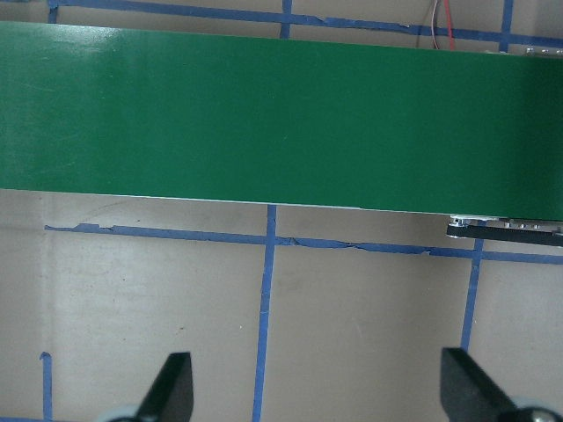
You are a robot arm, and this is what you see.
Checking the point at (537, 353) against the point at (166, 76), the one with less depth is the point at (166, 76).
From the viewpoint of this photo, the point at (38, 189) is 0.377 metres away.
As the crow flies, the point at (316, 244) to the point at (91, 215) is 0.253 metres.
